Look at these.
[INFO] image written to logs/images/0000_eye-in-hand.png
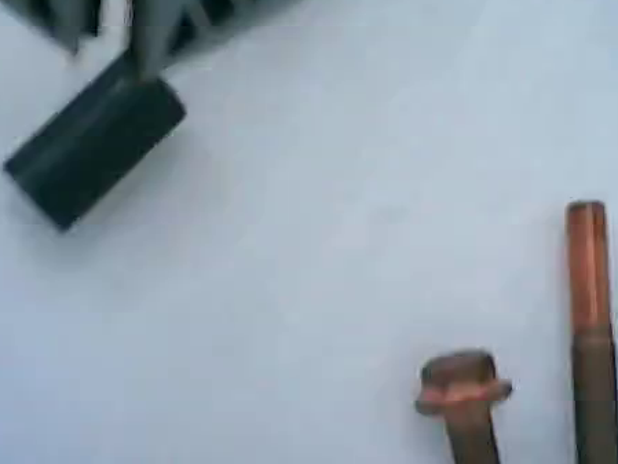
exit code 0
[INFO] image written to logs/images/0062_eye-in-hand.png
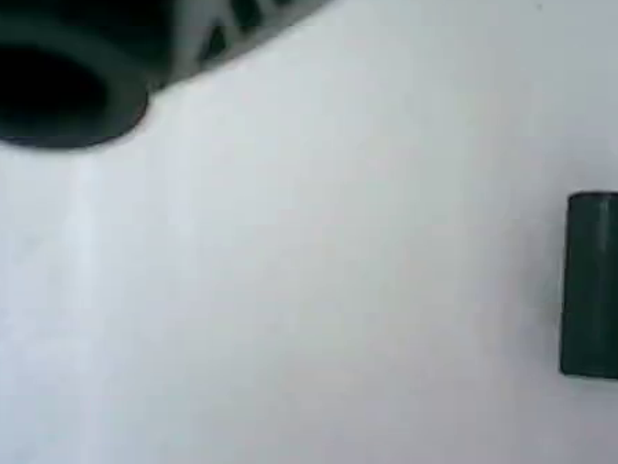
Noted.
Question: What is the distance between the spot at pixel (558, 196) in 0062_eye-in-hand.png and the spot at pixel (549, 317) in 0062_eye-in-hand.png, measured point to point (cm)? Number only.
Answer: 4.7

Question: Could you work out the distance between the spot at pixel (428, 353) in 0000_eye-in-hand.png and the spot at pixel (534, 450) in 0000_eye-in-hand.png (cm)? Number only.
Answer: 6.4

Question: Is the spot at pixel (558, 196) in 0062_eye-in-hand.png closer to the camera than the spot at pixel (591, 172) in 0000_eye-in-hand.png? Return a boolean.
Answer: True

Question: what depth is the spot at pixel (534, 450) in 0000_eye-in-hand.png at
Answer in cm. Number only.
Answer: 27.0

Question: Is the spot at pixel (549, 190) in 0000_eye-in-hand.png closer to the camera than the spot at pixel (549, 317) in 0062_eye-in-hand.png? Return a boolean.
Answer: False

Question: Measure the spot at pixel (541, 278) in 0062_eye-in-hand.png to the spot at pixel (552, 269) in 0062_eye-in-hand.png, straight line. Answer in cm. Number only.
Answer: 0.6

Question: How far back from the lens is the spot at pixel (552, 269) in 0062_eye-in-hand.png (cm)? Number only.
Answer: 23.9

